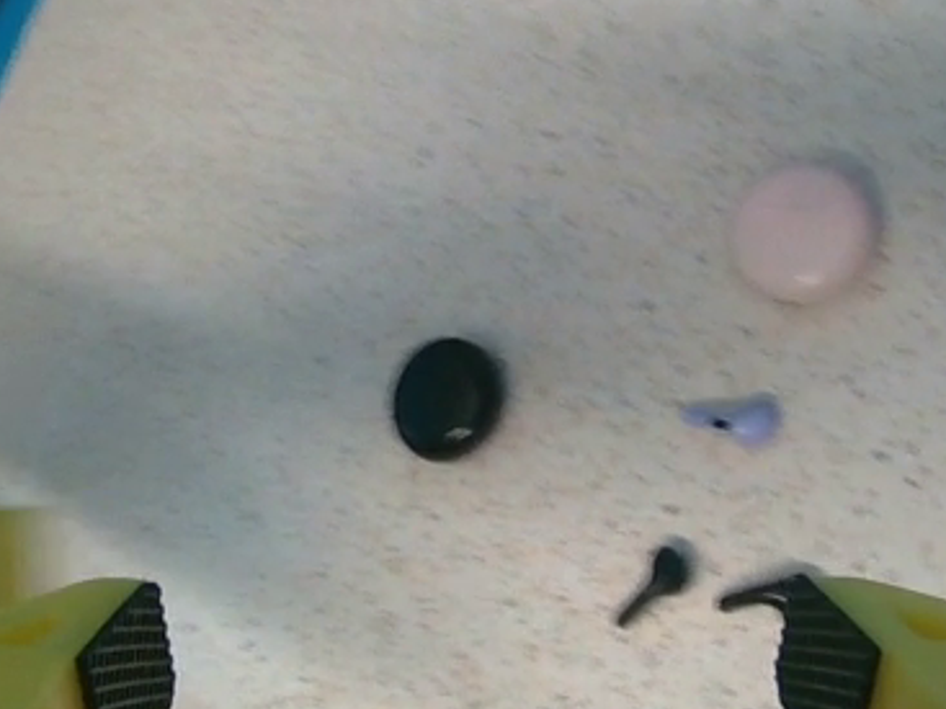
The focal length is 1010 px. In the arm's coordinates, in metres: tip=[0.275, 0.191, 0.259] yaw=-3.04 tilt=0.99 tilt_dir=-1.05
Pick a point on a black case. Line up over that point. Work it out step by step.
Black case: at (449, 398)
Spot straight below the gripper: (932, 668)
Error right in the image: about -0.153 m
Error up in the image: about 0.099 m
Image right, in the arm's axes = (cos(yaw), sin(yaw)) = (cos(-3.04), sin(-3.04)) = (-0.995, -0.101)
Image up, in the arm's axes = (-sin(yaw), cos(yaw)) = (0.101, -0.995)
Move = error right * image right + error up * image up = -0.153 * (-0.995, -0.101) + 0.099 * (0.101, -0.995) = (0.162, -0.083) m
Target = tip + move = (0.275, 0.191) + (0.162, -0.083) = (0.437, 0.108) m
Distance to move = sqrt(0.162^2 + (-0.083)^2) = 0.182 m
Lined up before moving (within 0.02 m)? 0.182 >= 0.02, so no
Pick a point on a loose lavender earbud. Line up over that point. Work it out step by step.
Loose lavender earbud: at (738, 418)
Spot straight below the gripper: (932, 668)
Error right in the image: about -0.045 m
Error up in the image: about 0.078 m
Image right, in the arm's axes = (cos(yaw), sin(yaw)) = (cos(-3.04), sin(-3.04)) = (-0.995, -0.101)
Image up, in the arm's axes = (-sin(yaw), cos(yaw)) = (0.101, -0.995)
Move = error right * image right + error up * image up = -0.045 * (-0.995, -0.101) + 0.078 * (0.101, -0.995) = (0.053, -0.073) m
Target = tip + move = (0.275, 0.191) + (0.053, -0.073) = (0.328, 0.118) m
Distance to move = sqrt(0.053^2 + (-0.073)^2) = 0.090 m
Lined up before moving (within 0.02 m)? 0.090 >= 0.02, so no
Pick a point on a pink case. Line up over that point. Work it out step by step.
Pink case: at (805, 230)
Spot straight below the gripper: (932, 668)
Error right in the image: about -0.013 m
Error up in the image: about 0.133 m
Image right, in the arm's axes = (cos(yaw), sin(yaw)) = (cos(-3.04), sin(-3.04)) = (-0.995, -0.101)
Image up, in the arm's axes = (-sin(yaw), cos(yaw)) = (0.101, -0.995)
Move = error right * image right + error up * image up = -0.013 * (-0.995, -0.101) + 0.133 * (0.101, -0.995) = (0.026, -0.131) m
Target = tip + move = (0.275, 0.191) + (0.026, -0.131) = (0.301, 0.060) m
Distance to move = sqrt(0.026^2 + (-0.131)^2) = 0.134 m
Lined up before moving (within 0.02 m)? 0.134 >= 0.02, so no
